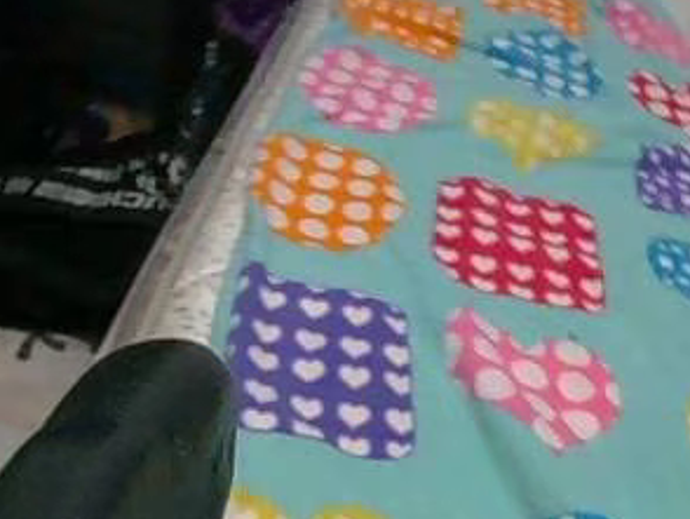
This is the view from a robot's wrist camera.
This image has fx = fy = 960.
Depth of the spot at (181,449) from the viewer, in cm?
8.4cm
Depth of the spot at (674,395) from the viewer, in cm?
60.5cm
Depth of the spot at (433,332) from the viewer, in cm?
61.4cm
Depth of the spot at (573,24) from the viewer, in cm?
104.4cm
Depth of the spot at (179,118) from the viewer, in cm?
107.0cm
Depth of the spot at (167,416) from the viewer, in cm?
8.5cm
